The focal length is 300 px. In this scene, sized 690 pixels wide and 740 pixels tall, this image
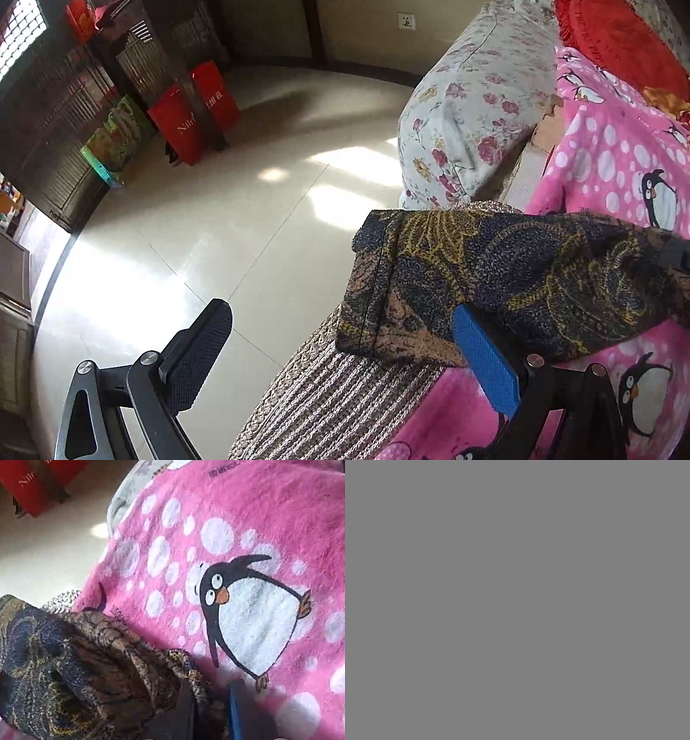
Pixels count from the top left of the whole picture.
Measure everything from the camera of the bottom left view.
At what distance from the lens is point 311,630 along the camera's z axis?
0.10m

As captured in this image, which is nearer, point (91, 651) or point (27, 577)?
point (91, 651)

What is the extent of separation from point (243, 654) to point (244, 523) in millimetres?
55

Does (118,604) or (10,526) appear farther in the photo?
(10,526)

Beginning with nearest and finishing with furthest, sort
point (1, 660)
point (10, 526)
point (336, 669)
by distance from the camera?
point (336, 669), point (1, 660), point (10, 526)

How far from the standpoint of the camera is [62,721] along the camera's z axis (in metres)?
0.13

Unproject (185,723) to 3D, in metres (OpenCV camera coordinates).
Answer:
(0.003, 0.038, 0.087)

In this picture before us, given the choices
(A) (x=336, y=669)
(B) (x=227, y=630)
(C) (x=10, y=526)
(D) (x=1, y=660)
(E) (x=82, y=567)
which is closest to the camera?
(A) (x=336, y=669)

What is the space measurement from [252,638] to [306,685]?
0.095 ft

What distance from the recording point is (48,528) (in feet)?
3.68

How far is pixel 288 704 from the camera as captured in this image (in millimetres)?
103

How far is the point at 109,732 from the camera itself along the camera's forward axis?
12.2 cm

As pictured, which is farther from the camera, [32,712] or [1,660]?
[1,660]

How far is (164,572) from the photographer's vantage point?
14.9 cm

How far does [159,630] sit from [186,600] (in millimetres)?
23

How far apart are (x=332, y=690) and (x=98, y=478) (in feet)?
4.17

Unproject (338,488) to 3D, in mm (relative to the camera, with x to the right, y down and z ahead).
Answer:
(78, -55, 120)

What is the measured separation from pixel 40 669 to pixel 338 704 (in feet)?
0.49

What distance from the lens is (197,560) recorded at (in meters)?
0.14

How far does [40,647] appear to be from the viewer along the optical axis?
16.3cm

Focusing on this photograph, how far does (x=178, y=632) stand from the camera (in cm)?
14.2

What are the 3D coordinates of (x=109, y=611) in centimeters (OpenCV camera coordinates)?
(-3.7, 0.7, 17.5)

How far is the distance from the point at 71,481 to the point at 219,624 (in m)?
1.33
